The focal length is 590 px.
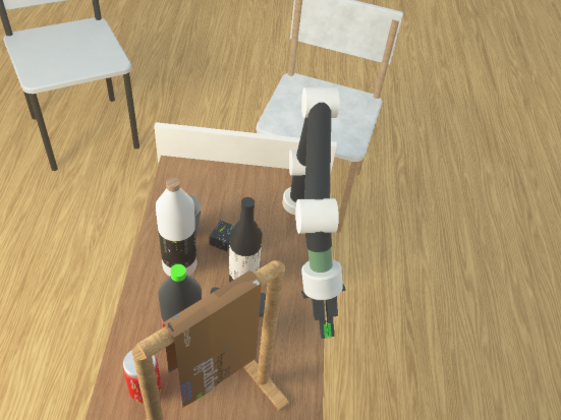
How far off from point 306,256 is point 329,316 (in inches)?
12.55

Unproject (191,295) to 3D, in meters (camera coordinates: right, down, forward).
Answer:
(-0.179, 0.173, 1.198)

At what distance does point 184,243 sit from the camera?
4.673 feet

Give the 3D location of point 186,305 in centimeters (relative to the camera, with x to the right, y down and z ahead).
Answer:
(-18.9, 19.3, 119.6)

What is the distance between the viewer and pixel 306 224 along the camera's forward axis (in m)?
1.164

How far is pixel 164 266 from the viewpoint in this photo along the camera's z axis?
1.516 meters

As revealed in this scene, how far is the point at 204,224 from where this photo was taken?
1648mm

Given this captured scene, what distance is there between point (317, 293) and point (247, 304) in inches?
10.82

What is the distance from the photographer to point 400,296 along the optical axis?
2398mm

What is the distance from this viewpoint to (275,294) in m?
1.057

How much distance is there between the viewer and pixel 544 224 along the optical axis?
2728 mm

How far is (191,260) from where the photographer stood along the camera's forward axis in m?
1.497

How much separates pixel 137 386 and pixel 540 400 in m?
1.582

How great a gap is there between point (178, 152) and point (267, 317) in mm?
824

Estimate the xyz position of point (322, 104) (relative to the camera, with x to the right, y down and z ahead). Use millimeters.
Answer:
(94, -237, 1329)

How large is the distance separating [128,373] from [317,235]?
47.5 cm

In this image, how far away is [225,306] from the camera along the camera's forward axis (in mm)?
947

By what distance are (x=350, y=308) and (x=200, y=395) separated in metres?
1.314
